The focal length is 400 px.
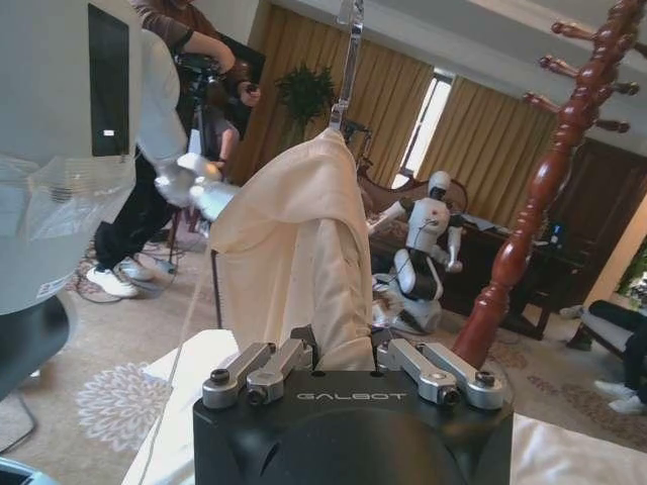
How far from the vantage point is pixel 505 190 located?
522.5 centimetres

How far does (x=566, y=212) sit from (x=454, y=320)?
7.793 ft

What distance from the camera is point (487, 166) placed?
516.9 centimetres

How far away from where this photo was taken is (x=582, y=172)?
447.9 centimetres

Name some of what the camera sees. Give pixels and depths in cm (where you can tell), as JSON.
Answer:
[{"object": "hook", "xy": [351, 52]}, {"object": "clothes", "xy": [304, 244]}, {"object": "coat stand", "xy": [536, 203], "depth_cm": 102.1}]

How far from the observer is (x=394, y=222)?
333.0 centimetres

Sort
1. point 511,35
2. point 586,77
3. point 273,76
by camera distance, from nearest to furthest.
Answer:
point 586,77
point 511,35
point 273,76

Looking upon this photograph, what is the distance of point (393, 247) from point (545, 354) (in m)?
1.602

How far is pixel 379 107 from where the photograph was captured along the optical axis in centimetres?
508.4

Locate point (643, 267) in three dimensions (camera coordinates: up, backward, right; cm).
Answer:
(-27.2, -503.3, 417.2)

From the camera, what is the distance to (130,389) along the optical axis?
1.447 metres

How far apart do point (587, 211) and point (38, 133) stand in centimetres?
543.4

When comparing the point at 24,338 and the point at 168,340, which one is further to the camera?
the point at 168,340

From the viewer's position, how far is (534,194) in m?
1.018

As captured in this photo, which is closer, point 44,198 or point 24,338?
point 44,198

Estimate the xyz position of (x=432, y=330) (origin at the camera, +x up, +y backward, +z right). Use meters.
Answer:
(-0.619, -2.877, 0.825)

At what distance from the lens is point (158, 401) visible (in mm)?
1432

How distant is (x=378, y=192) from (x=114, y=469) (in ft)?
12.368
